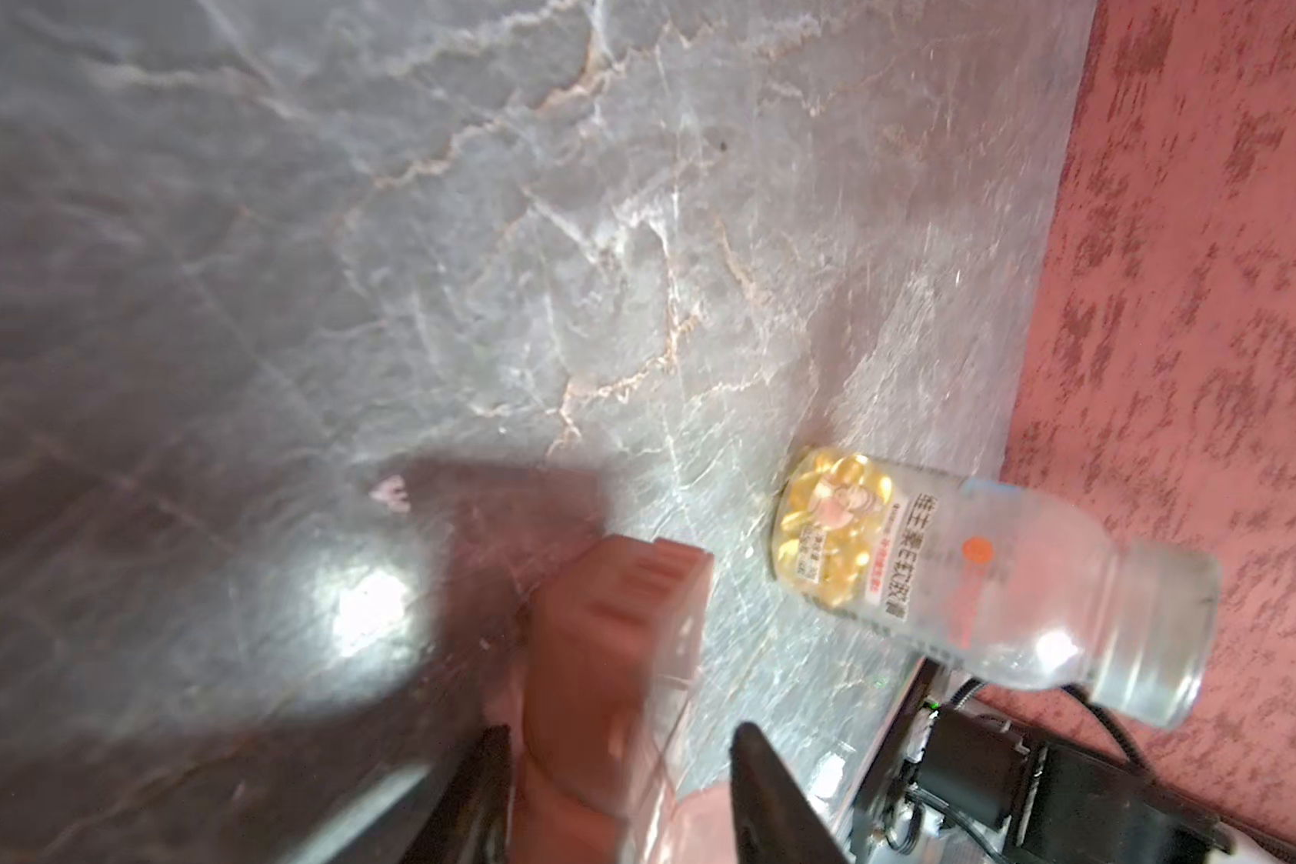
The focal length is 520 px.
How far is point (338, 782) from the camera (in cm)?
7.7
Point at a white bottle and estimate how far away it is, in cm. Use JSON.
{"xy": [973, 565], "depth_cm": 13.0}
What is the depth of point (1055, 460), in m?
0.545
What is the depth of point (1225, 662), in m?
0.506
